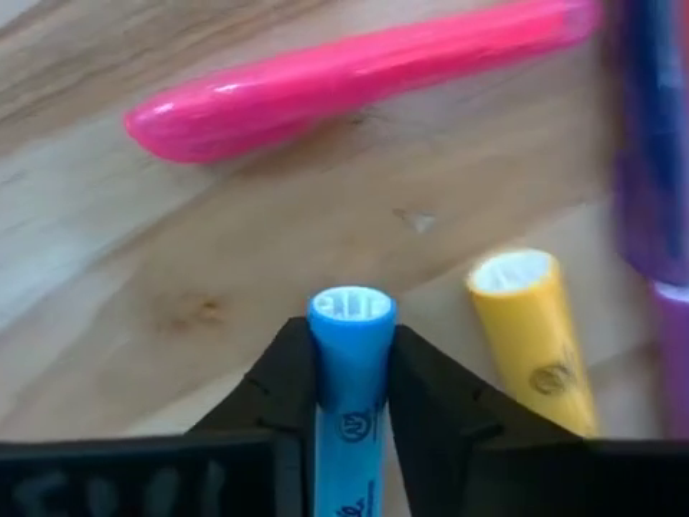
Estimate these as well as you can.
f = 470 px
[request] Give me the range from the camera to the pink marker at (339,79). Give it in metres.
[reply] 0.085 metres.
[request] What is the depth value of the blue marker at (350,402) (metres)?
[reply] 0.095 metres.
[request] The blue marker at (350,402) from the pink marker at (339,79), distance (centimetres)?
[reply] 6.3 centimetres.
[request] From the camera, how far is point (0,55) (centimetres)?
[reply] 8.2 centimetres.
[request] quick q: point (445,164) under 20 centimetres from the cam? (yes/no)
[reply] Yes.
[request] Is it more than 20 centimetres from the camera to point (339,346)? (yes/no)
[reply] No.
